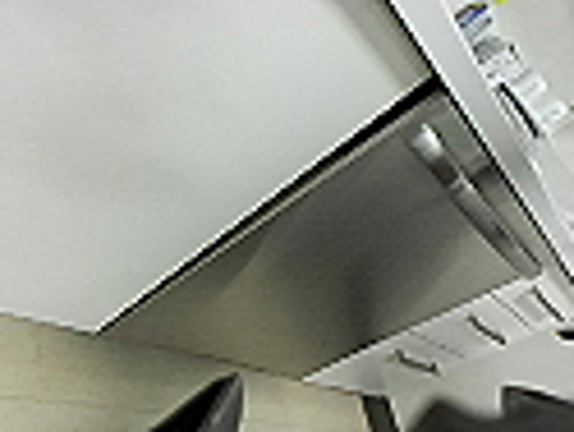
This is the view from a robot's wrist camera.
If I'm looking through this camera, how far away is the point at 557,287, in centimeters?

101.3 cm, roughly.

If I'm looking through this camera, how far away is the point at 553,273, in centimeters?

94.5 cm, roughly.

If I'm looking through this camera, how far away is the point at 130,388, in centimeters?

88.8 cm, roughly.

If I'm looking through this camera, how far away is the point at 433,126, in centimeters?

50.7 cm, roughly.

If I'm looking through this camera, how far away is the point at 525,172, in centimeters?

60.6 cm, roughly.

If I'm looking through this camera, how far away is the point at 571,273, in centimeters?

93.0 cm, roughly.

